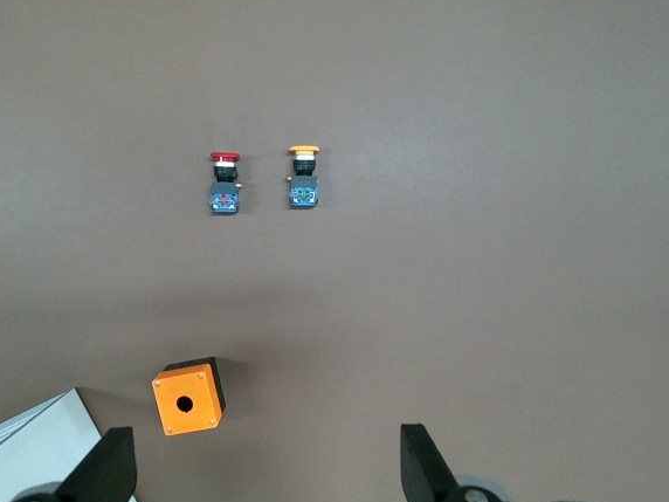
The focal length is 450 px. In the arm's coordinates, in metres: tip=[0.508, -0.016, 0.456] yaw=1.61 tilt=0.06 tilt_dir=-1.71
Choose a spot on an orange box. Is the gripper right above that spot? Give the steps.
Orange box: at (190, 396)
Where the gripper would land: (306, 276)
Gap right in the picture ≈ -0.150 m
Gap up in the picture ≈ -0.145 m
Picture right, in the arm's axes = (cos(yaw), sin(yaw)) = (cos(1.61), sin(1.61)) = (-0.039, 0.999)
Picture up, in the arm's axes = (-sin(yaw), cos(yaw)) = (-0.999, -0.039)
Move = gap right · picture right + gap up · picture up = -0.150 · (-0.039, 0.999) + (-0.145) · (-0.999, -0.039) = (0.151, -0.144) m
New position = tip + move = (0.508, -0.016) + (0.151, -0.144) = (0.659, -0.160) m
Length of the move = √(0.151² + (-0.144)²) = 0.209 m
Lined up (within 0.02 m)? 0.209 ≥ 0.02, so no
